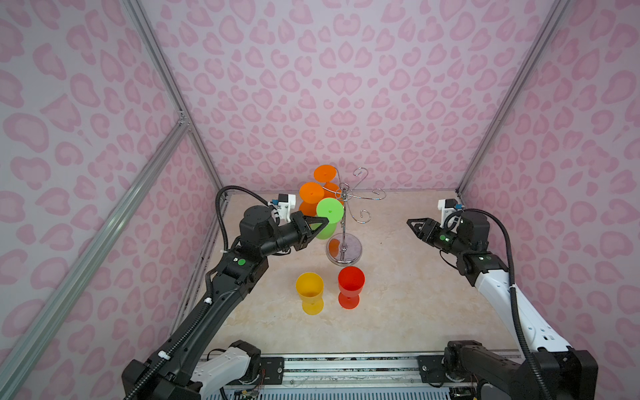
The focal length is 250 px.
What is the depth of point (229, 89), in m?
0.887
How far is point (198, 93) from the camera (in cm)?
88.9
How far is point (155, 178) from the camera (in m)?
0.752
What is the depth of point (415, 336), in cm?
81.5
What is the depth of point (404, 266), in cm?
98.0
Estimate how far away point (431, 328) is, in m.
0.832
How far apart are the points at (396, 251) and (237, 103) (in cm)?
84.2
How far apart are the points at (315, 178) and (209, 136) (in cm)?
53.0
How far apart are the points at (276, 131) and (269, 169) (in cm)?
19.7
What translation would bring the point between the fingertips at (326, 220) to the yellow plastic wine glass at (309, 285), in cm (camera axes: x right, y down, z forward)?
-5.8, 21.4, 13.5
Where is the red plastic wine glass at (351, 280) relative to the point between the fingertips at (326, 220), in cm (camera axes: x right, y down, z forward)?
7.4, 18.7, 9.4
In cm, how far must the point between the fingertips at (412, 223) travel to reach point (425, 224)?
7.1
